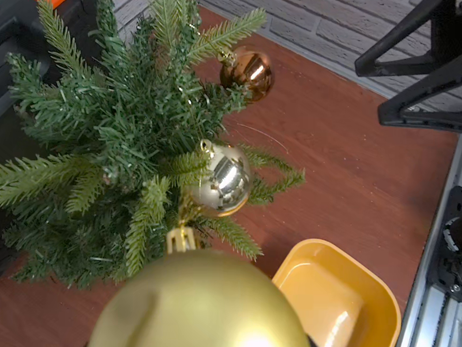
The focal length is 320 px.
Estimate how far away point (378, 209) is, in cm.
57.4
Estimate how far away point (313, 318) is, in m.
0.478
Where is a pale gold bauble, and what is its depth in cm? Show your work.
Position in the image: (222, 192)
Edges: (210, 216), (231, 146)
Span in pixels = √((231 - 210)² + (216 - 146)²) = 73 px
Real span ≈ 5.0 cm
Depth = focal length · real span / span in pixels = 320 · 5.0 / 73 = 21.9 cm
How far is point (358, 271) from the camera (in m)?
0.463
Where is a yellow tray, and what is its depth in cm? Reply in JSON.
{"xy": [344, 303], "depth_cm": 49.0}
